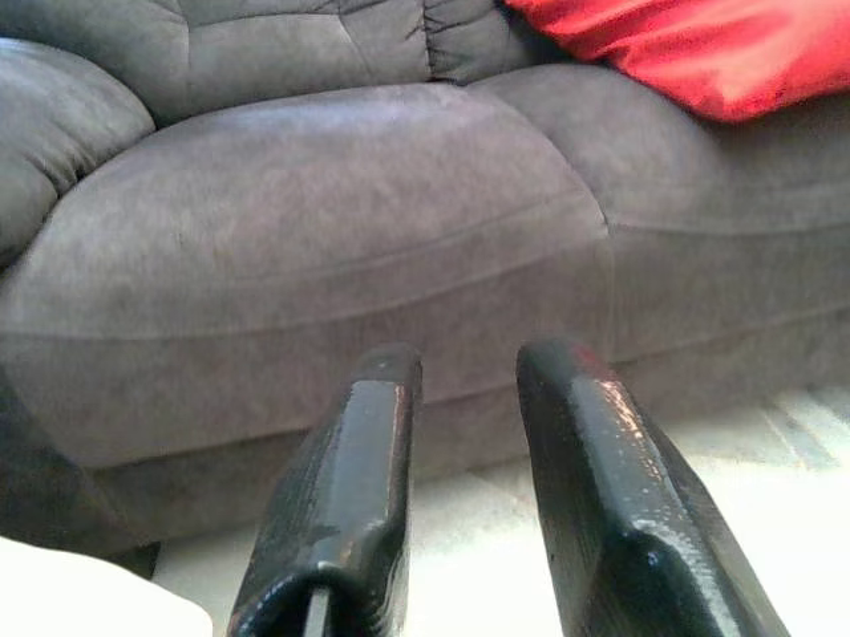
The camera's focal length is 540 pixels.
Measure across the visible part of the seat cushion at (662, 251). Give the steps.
Actual size ≈ 26.3 cm
Edges: (662, 97), (662, 351)
Apparent size = 351 - 97 = 254 px
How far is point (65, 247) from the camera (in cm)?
42.0
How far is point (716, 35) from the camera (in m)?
0.52
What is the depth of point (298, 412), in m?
0.48
